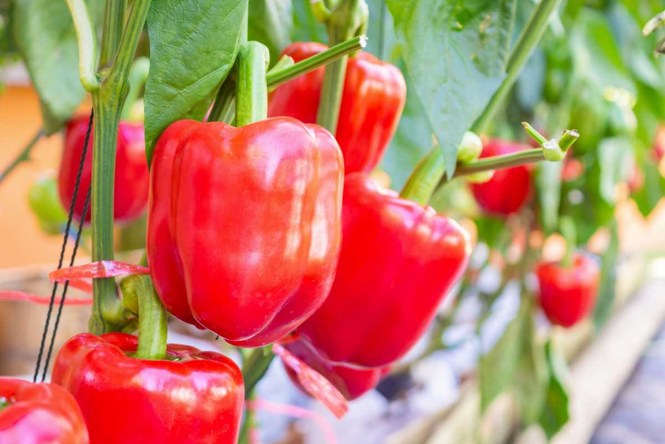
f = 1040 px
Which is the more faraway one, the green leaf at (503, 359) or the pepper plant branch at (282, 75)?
The green leaf
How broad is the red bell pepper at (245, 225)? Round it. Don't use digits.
Nine centimetres
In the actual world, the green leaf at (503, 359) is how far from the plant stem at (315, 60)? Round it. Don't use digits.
Eighty-two centimetres
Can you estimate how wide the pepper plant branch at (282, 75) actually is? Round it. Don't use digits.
One centimetre
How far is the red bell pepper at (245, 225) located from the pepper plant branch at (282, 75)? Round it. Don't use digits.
Seven centimetres
